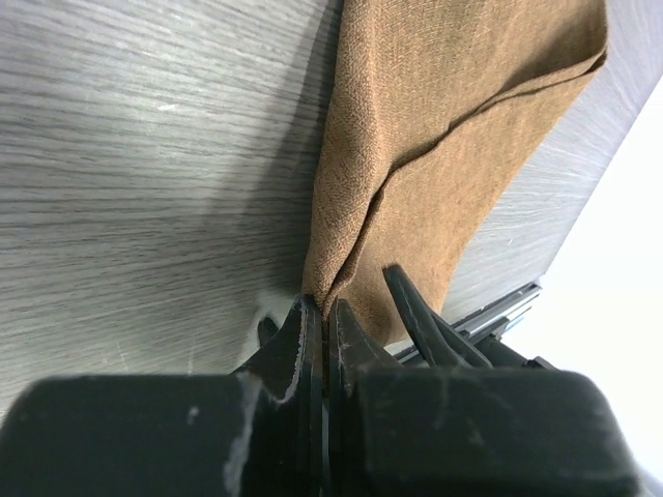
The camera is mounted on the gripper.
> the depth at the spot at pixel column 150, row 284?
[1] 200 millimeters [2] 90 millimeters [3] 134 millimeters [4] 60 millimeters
[3]
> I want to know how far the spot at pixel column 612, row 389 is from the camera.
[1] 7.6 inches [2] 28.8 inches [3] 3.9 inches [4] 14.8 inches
[2]
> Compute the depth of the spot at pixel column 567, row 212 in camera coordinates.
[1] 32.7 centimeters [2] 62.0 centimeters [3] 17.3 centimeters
[2]
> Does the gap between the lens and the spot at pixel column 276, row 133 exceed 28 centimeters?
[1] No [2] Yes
[1]
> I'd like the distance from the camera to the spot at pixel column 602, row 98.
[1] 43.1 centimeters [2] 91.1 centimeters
[1]
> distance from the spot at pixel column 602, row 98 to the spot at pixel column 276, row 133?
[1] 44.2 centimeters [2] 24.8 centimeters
[1]
